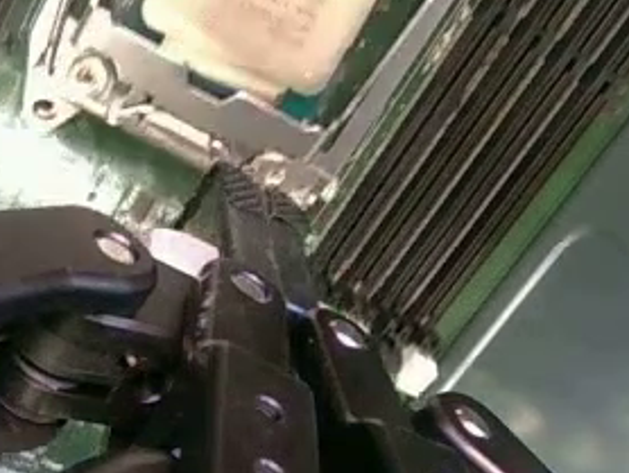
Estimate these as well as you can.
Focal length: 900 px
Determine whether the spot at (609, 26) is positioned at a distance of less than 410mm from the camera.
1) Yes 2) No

1) Yes

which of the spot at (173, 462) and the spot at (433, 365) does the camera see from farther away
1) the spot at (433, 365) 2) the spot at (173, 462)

1) the spot at (433, 365)

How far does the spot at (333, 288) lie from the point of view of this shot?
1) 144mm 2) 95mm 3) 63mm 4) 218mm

4) 218mm

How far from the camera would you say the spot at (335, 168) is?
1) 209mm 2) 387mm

1) 209mm

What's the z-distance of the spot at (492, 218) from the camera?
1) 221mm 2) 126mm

1) 221mm

